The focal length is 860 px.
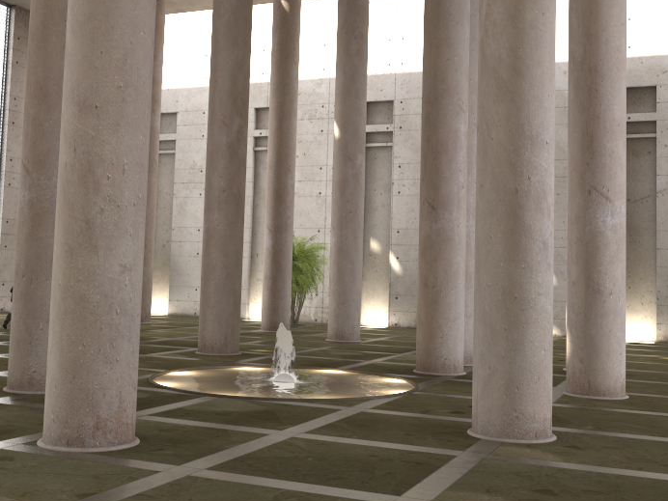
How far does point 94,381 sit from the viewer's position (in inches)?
291

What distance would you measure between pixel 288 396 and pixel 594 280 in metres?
4.53

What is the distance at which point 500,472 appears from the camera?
23.3ft

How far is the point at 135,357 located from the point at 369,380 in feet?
19.4

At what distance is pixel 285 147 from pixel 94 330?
16.6m

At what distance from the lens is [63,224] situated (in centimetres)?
750

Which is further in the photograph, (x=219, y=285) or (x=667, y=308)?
(x=667, y=308)

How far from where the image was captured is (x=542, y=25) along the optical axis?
863 cm

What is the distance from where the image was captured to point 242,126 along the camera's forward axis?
16.6m

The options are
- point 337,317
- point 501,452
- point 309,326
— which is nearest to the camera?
point 501,452

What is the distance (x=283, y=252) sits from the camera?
2349 centimetres

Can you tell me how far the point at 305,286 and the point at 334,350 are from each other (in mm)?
8365

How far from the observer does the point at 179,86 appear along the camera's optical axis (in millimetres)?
30981

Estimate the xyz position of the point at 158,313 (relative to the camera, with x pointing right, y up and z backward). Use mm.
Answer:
(-6355, -2266, -31121)

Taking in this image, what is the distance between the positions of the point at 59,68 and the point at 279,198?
1295cm

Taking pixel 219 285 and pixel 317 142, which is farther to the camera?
pixel 317 142

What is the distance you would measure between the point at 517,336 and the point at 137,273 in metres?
3.72

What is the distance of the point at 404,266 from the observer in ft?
89.8

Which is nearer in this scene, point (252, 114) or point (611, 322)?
point (611, 322)

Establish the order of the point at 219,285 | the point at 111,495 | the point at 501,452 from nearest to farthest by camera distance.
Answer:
the point at 111,495, the point at 501,452, the point at 219,285

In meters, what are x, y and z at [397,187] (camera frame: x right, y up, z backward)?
(2.04, 2.03, -27.58)

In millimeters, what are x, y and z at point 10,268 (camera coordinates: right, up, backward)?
(-11006, -618, -29024)

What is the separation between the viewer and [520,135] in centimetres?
856
